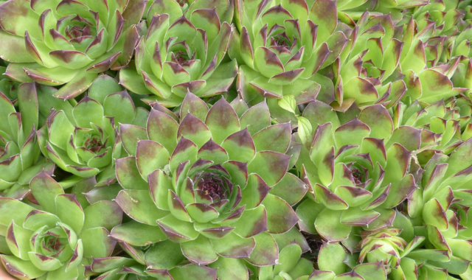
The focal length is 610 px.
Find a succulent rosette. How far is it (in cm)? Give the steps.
Position in the image: (352, 171)
Edges: (336, 240), (367, 106)
Apparent size = √((367 - 336)² + (240 - 106)²) = 138 px
Actual size ≈ 7.3 cm
Distance = focal length · actual size / apparent size = 610 · 7.3 / 138 = 32.3 cm
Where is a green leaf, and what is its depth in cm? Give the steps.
Position in the image: (137, 233)
Edges: (110, 232), (166, 237)
Apparent size = √((166 - 110)² + (237 - 232)²) = 56 px
Actual size ≈ 2.8 cm
Distance = focal length · actual size / apparent size = 610 · 2.8 / 56 = 30.5 cm
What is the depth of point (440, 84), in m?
0.367
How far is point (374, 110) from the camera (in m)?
0.335
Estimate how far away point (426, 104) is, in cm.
37.0
